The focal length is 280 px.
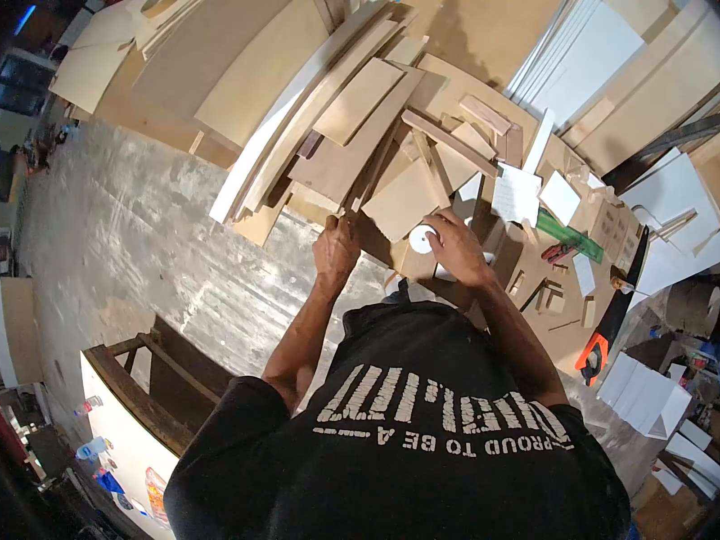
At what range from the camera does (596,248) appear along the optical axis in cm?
54.9

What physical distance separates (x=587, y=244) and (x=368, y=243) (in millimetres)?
585

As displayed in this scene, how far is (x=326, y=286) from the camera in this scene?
0.485 meters

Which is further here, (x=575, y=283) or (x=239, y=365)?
(x=239, y=365)

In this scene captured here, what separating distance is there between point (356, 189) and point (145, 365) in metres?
2.298

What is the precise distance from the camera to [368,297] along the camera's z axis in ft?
4.830

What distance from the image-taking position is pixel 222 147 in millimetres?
489

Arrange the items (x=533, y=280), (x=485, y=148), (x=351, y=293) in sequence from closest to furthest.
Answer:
(x=485, y=148), (x=533, y=280), (x=351, y=293)

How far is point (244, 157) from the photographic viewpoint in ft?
1.738

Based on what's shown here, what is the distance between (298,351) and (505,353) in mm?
313

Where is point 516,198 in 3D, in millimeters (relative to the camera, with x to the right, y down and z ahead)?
(354, -161, 540)

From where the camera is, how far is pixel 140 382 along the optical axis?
1.678 meters

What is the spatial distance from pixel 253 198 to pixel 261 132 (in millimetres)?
149

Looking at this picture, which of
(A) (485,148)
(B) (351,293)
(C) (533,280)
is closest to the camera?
(A) (485,148)

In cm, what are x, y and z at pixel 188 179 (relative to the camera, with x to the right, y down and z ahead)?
(-112.1, -57.4, 148.4)

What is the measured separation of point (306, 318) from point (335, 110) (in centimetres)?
42.0

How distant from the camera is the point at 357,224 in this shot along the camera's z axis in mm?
583

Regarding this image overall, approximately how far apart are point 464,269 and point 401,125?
356 mm

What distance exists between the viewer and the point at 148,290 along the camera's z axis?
1.648 meters

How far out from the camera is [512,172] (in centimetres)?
53.6

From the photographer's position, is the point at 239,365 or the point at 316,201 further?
the point at 239,365

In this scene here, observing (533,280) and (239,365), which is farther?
(239,365)

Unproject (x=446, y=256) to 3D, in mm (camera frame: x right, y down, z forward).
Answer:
(147, -22, 454)
